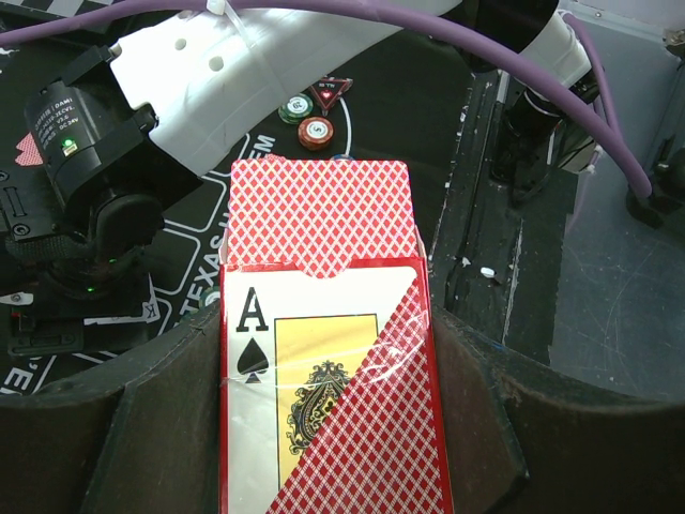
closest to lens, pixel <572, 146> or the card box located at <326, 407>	the card box located at <326, 407>
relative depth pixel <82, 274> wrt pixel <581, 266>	-0.228 metres
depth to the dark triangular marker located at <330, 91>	0.569 metres
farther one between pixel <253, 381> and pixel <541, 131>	pixel <541, 131>
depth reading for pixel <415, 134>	0.562 metres
